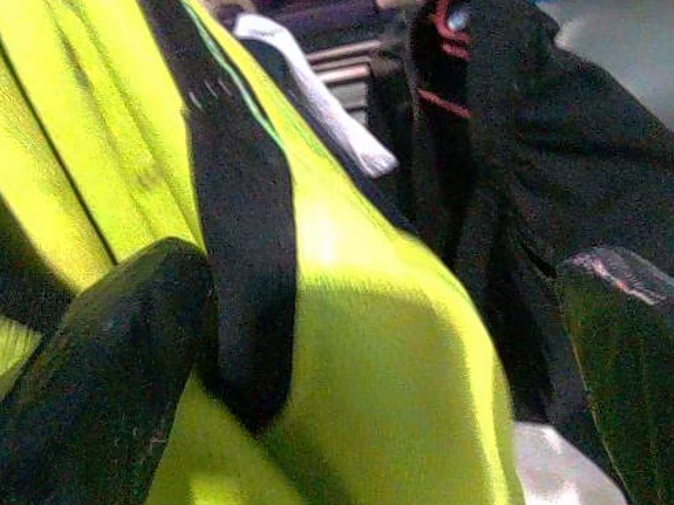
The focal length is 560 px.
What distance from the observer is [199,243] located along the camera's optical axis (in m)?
0.11

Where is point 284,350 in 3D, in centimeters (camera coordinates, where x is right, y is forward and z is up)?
(-1.0, 10.3, -1.8)

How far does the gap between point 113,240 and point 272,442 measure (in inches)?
1.95

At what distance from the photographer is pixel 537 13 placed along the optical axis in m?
0.33

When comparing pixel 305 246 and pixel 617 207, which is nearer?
pixel 305 246

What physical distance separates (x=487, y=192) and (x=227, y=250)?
297 millimetres

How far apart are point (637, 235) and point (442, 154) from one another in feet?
0.55

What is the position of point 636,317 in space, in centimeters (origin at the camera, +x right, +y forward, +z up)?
(4.2, 7.7, -0.9)

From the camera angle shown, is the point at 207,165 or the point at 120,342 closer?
the point at 120,342

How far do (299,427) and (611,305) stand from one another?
2.31 inches

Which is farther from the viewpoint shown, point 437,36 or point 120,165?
point 437,36

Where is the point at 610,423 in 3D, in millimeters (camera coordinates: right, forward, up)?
(42, 85, -26)

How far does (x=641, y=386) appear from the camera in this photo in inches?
3.02

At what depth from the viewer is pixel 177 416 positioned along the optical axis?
0.315ft

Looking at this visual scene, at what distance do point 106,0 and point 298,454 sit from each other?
0.09m

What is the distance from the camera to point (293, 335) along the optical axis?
103mm

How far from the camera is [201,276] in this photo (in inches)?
3.65

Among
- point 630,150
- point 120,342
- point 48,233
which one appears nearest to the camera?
point 120,342

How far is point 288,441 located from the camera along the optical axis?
106mm

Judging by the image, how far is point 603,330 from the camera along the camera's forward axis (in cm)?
8.6

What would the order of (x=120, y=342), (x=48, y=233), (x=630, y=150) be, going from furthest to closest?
(x=630, y=150)
(x=48, y=233)
(x=120, y=342)

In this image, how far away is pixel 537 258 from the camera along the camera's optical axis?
0.35 m

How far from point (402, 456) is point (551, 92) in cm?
27.9
